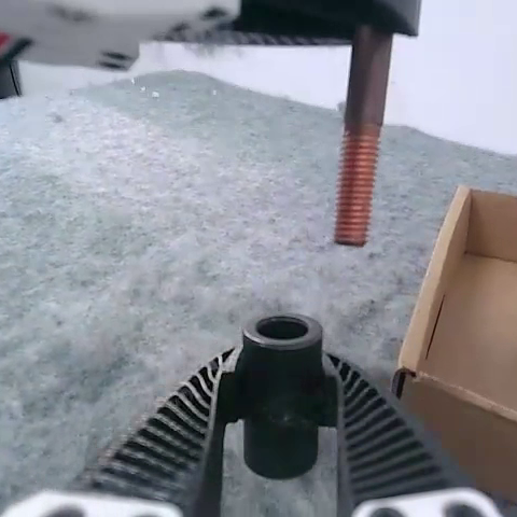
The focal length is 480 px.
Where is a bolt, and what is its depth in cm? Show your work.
Location: (372, 47)
Edge pixels: (349, 245), (374, 29)
Apparent size = sqrt((374 - 349)^2 + (245 - 29)^2) = 217 px
Actual size ≈ 5.0 cm
Distance = focal length * actual size / apparent size = 480 * 5.0 / 217 = 11.1 cm
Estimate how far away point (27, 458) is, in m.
0.162
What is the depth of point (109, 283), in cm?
24.8
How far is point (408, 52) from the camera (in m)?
0.473
